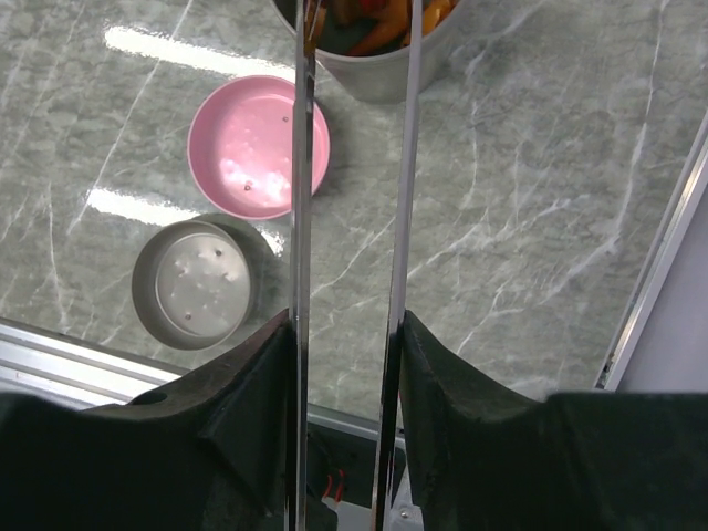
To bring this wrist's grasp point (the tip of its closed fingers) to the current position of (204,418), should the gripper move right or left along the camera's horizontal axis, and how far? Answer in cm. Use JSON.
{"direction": "left", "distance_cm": 1.7}

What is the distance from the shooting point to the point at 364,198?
1.206 feet

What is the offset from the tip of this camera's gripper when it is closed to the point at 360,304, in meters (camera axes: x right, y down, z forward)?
(0.003, 0.019, 0.241)

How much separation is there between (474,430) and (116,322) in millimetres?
454

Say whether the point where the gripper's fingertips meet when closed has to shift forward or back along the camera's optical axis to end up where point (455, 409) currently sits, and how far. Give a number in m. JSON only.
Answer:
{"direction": "back", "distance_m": 0.086}

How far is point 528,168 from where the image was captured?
0.35 metres

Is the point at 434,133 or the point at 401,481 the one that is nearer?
the point at 434,133

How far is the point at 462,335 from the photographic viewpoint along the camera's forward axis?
0.39 metres

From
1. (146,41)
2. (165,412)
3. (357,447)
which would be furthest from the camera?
(357,447)

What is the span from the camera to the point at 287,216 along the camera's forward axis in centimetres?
37.7

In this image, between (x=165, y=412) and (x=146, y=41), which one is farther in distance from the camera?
(x=146, y=41)

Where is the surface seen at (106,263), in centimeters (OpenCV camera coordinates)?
(-24.0, 0.1, 40.6)

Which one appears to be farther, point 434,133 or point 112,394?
point 112,394

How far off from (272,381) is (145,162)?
0.35m

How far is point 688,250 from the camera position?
1.154 ft

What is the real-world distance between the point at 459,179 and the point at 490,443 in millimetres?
329

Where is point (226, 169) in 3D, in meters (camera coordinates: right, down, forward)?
(-0.112, -0.077, 0.359)

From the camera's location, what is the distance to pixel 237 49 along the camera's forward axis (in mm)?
350

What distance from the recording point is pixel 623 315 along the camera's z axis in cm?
36.9

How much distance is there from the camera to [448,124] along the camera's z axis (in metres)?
0.35

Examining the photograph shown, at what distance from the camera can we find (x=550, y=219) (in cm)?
35.7

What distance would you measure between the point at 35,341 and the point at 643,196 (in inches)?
22.65

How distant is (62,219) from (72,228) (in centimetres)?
1.2

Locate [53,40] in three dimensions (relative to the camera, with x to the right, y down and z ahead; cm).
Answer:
(-26.0, -18.8, 36.3)

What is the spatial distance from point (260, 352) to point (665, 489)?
85 millimetres

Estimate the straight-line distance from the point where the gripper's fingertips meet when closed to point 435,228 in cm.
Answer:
23.3

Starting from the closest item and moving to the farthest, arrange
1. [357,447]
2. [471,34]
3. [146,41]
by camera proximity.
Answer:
1. [471,34]
2. [146,41]
3. [357,447]
